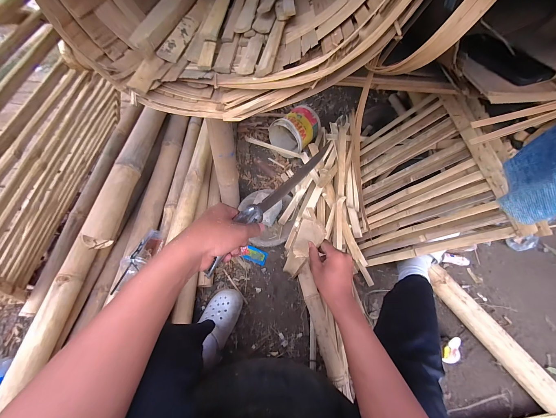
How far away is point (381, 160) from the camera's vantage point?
0.872 m

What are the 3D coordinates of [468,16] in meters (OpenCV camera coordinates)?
(0.182, -0.183, 0.223)

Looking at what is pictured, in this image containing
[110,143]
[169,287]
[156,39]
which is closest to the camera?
[169,287]

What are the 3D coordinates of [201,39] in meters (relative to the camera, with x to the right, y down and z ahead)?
(-0.127, -0.280, 0.389)

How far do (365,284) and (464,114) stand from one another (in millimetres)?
615

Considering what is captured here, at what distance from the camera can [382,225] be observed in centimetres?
81.2

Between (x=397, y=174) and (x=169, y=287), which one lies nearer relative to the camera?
(x=169, y=287)

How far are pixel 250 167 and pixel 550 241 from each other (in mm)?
1274

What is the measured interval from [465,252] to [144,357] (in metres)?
1.097

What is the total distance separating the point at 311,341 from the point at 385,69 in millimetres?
766

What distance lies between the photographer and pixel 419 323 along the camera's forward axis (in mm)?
570

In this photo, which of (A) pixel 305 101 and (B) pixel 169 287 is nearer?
(B) pixel 169 287

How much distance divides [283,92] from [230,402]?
630 mm

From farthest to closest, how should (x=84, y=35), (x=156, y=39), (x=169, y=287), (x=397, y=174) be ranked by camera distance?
(x=397, y=174) > (x=156, y=39) > (x=84, y=35) > (x=169, y=287)

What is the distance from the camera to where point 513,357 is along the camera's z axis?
0.684 m

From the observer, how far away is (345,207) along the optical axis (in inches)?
34.53

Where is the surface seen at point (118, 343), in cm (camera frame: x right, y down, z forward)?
(-15.5, 13.0, 22.7)

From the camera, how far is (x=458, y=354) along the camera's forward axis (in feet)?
2.445

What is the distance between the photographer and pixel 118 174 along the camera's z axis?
72.9cm

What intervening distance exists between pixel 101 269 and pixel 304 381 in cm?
66.9

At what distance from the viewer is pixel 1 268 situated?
52.3 centimetres

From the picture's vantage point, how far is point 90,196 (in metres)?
0.834

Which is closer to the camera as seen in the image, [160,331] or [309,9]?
[160,331]
